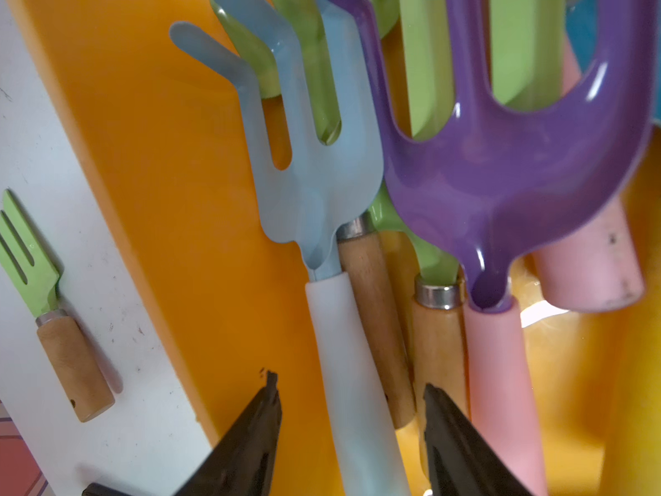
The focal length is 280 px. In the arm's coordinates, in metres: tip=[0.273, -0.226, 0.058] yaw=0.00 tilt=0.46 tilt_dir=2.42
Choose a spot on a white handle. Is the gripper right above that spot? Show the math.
White handle: at (350, 346)
Going straight down, the gripper lands at: (348, 403)
Error right in the picture ≈ -0.001 m
Error up in the picture ≈ 0.017 m
Picture right, in the arm's axes = (cos(yaw), sin(yaw)) = (cos(0.00), sin(0.00)) = (1.000, 0.000)
Picture up, in the arm's axes = (-sin(yaw), cos(yaw)) = (0.000, 1.000)
Move = error right × picture right + error up × picture up = -0.001 × (1.000, 0.000) + 0.017 × (0.000, 1.000) = (-0.001, 0.017) m
Goal = tip + move = (0.273, -0.226) + (-0.001, 0.017) = (0.272, -0.209) m
Distance to move = √((-0.001)² + 0.017²) = 0.017 m
Lined up (within 0.02 m)? 0.017 < 0.02, so yes
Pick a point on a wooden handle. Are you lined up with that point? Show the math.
Wooden handle: at (76, 367)
Going straight down, the gripper lands at: (348, 403)
Error right in the picture ≈ -0.237 m
Error up in the picture ≈ -0.058 m (measured parallel to the ground, though from here the point appears above the landing spot)
Picture right, in the arm's axes = (cos(yaw), sin(yaw)) = (cos(0.00), sin(0.00)) = (1.000, 0.000)
Picture up, in the arm's axes = (-sin(yaw), cos(yaw)) = (0.000, 1.000)
Move = error right × picture right + error up × picture up = -0.237 × (1.000, 0.000) + (-0.058) × (0.000, 1.000) = (-0.237, -0.058) m
Goal = tip + move = (0.273, -0.226) + (-0.237, -0.058) = (0.036, -0.284) m
Distance to move = √((-0.237)² + (-0.058)²) = 0.244 m
Lined up (within 0.02 m)? 0.244 ≥ 0.02, so no
